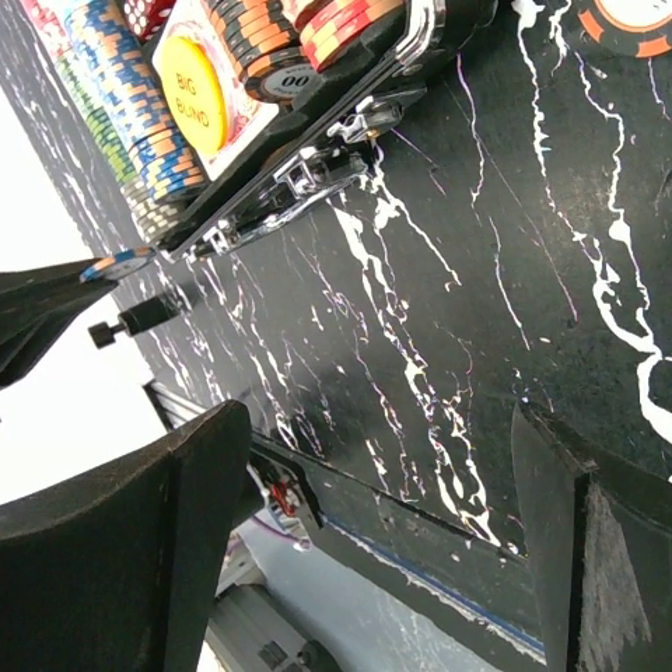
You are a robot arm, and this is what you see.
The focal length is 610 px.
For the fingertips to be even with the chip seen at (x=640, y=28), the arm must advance 7.2 centimetres.
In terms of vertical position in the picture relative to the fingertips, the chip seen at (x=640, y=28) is further up.
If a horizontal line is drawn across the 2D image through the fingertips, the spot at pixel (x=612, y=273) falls above it.
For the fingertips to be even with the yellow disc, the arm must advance 16.3 centimetres.
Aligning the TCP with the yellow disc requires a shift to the left.
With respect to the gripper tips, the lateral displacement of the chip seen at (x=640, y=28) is 6.6 centimetres to the right.
